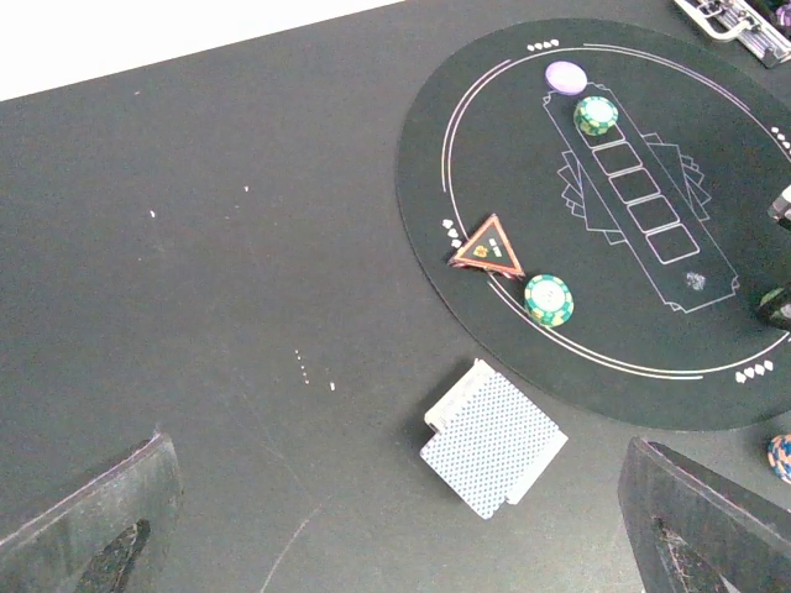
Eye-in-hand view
[request] Does dragging the purple disc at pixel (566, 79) rightward take it away from the middle of the image?
[reply] Yes
[request] If the camera rolled a full turn around its lens axis, which side of the image would the green chip at pixel (548, 295) be on, right or left?
[reply] Right
[request] Suppose the purple disc and a cup placed at the exact middle of the image trade positions. Which way does the cup travel, left or right?
[reply] Right
[request] Suppose the green chip at pixel (548, 295) gets bumped leftward in the photo. Does that move it toward the centre?
[reply] Yes
